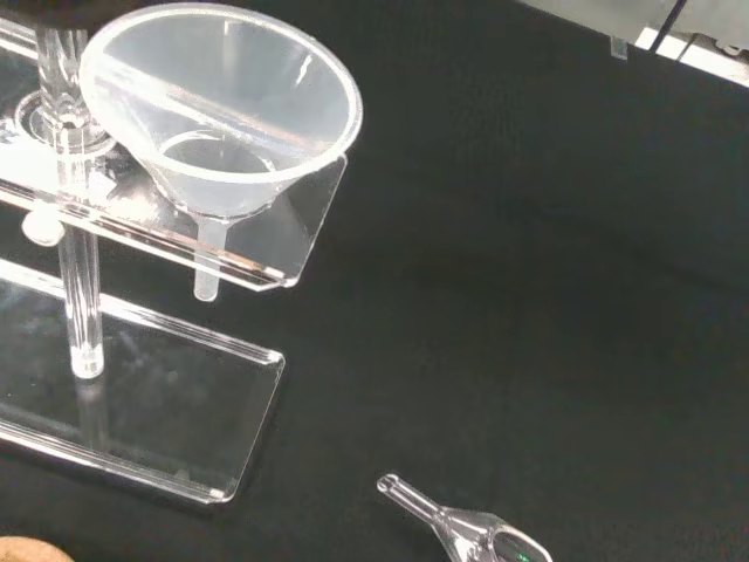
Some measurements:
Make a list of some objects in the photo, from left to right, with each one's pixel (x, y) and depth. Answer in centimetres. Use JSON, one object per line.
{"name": "clear glass tube", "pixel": [66, 117], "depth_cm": 25.9}
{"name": "clear plastic funnel", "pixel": [466, 535], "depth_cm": 38.4}

